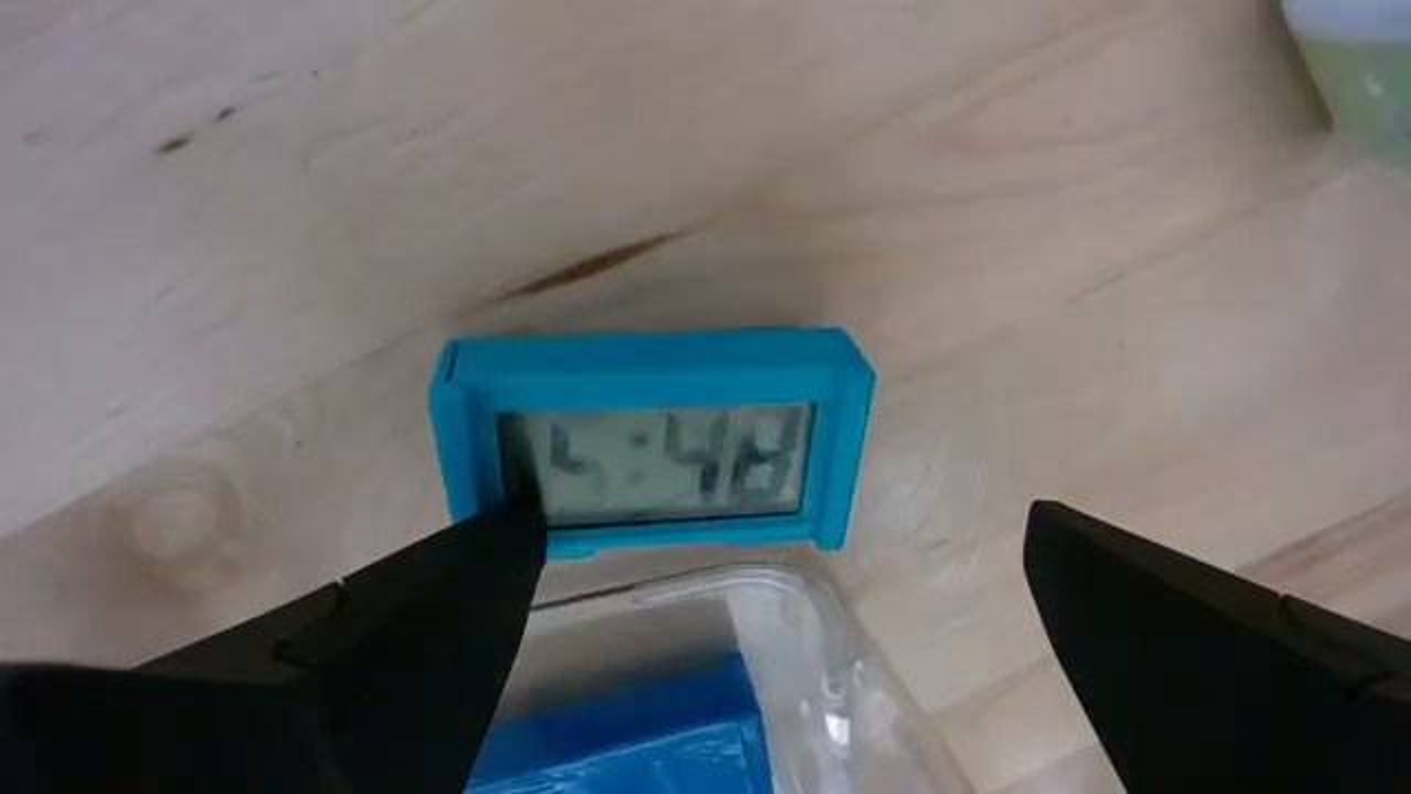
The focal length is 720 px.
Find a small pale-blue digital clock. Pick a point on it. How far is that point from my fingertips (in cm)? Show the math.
Where the fingertips would meet: at (777, 529), depth ~ 11.0 cm
Small pale-blue digital clock: at (677, 437), depth ~ 10.7 cm
Ahead = object depth - fingertip depth = 10.7 - 11.0 = -0.3 cm
Right of the fingertips ~ -1.5 cm
Down from the fingertips ~ -1.4 cm
Straight-line distance = sqrt(ahead**2 + right**2 + down**2) = sqrt((-0.3)**2 + (-1.5)**2 + (-1.4)**2) = 2.1 cm
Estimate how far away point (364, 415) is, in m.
0.111
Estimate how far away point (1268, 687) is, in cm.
6.3
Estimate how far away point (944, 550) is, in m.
0.152
